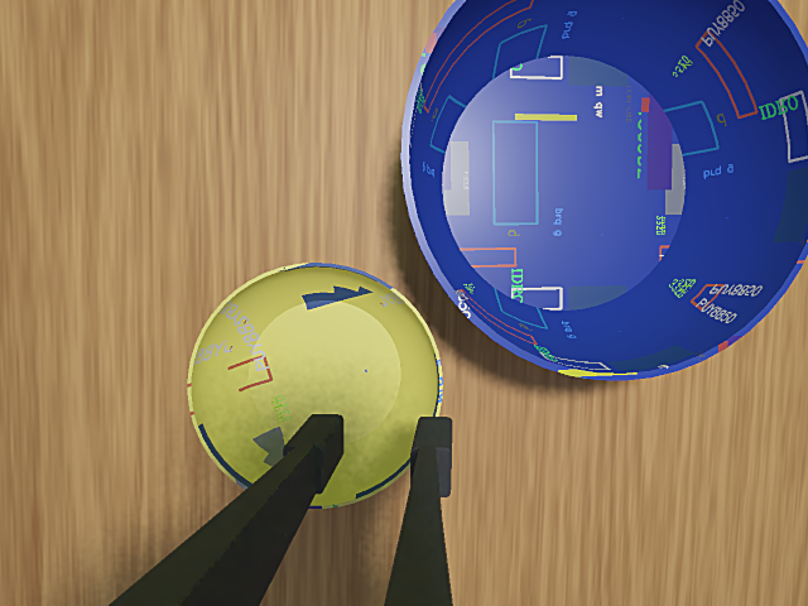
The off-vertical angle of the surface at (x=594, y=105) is 90°.
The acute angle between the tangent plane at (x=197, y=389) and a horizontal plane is 75°.
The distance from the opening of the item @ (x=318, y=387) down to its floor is 23 mm.
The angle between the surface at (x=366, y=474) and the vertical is 30°.
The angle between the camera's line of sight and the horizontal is 85°.
